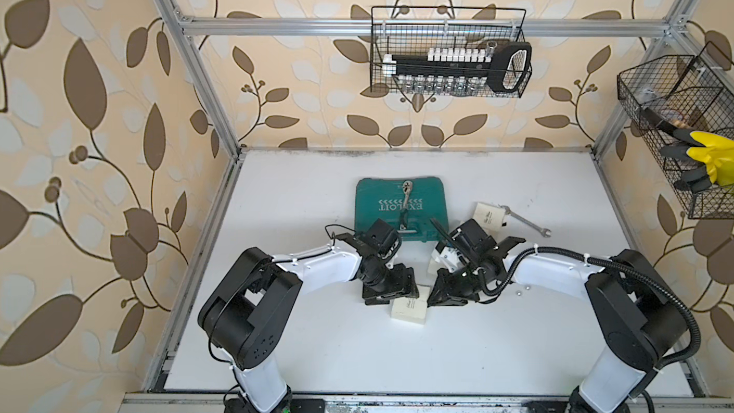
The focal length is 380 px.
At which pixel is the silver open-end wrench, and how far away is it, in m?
(545, 232), 1.029 m
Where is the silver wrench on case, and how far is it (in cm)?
(407, 187), 104.7 cm
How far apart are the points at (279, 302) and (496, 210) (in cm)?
72.7
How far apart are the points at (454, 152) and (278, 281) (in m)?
0.851
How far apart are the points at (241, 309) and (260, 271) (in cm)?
5.7
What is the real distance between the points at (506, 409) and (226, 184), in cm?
98.7
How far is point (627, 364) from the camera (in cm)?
49.8
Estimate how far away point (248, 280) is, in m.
0.495
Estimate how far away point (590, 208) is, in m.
1.088
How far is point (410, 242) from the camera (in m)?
1.002
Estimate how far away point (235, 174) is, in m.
1.198
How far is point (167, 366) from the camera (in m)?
0.830
